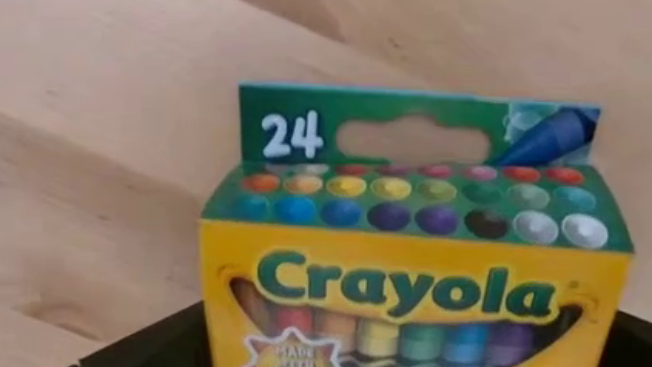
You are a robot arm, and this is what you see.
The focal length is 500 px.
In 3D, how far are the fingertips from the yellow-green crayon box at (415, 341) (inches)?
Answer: 0.7 inches
